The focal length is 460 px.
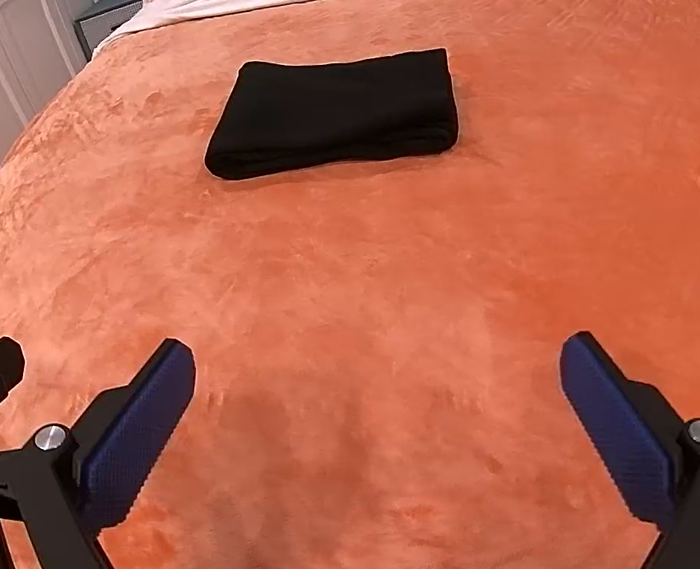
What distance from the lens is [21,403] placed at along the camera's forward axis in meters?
0.381

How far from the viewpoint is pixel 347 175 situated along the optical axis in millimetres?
517

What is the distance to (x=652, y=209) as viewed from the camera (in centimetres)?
40.9

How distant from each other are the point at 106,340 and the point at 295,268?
21.3 cm

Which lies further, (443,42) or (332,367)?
(443,42)

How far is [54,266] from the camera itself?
505 millimetres

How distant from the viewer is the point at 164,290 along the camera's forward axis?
1.495 feet

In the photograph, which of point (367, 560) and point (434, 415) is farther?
point (434, 415)

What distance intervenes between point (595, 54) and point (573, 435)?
0.650 m

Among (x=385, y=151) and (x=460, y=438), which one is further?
(x=385, y=151)

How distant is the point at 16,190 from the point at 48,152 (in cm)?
10.7

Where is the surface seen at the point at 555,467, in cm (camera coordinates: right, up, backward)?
(14.2, -13.6, -28.6)

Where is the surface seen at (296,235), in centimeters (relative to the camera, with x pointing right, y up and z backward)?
(-5.6, 5.0, -47.3)

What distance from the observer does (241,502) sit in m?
0.310

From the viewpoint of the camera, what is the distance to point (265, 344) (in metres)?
0.398

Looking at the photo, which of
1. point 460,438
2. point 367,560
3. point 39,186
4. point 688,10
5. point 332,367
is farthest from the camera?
point 688,10

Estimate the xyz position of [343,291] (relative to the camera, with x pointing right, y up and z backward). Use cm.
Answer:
(-0.6, -0.7, -41.9)

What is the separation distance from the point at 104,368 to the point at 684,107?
2.667ft

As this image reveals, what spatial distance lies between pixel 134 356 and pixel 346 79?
1.415 feet

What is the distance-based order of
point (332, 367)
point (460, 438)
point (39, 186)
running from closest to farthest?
point (460, 438) → point (332, 367) → point (39, 186)

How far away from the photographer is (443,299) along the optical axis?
1.298ft

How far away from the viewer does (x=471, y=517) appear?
0.914 ft

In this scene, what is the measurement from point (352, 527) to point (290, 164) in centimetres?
40.4
